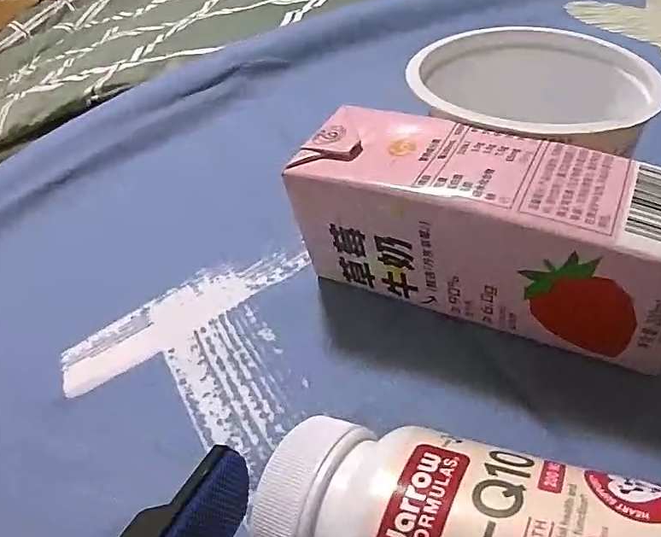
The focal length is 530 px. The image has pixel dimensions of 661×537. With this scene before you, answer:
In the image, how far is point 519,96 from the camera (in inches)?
8.10

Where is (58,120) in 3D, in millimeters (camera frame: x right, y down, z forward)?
(-581, -307, 963)

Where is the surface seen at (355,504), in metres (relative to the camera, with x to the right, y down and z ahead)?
(0.003, 0.041, 0.086)

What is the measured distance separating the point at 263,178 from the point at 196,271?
2.32 inches

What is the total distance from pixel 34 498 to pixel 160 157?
0.184 metres

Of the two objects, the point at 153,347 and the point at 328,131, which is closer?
the point at 328,131

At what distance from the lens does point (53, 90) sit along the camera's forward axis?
1034 mm

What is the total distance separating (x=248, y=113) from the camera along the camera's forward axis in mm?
287

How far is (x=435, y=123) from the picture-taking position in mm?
153

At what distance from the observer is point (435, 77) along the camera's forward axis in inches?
7.61

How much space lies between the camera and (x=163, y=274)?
21.1 cm

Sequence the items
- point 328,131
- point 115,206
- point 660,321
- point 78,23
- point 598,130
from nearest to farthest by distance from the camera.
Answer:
point 660,321 → point 598,130 → point 328,131 → point 115,206 → point 78,23

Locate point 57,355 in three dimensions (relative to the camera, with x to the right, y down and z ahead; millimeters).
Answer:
(-114, 32, 194)

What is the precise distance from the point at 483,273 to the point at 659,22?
32.5 centimetres

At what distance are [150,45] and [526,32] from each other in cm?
106.9

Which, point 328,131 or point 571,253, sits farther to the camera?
point 328,131

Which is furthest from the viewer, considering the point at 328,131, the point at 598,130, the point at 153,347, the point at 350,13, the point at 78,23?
the point at 78,23

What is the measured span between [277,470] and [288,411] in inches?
2.20

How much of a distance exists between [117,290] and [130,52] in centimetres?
105.2

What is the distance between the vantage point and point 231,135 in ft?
0.901

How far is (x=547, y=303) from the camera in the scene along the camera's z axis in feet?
0.439

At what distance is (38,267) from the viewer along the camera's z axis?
9.27 inches

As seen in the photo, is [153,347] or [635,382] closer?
[635,382]
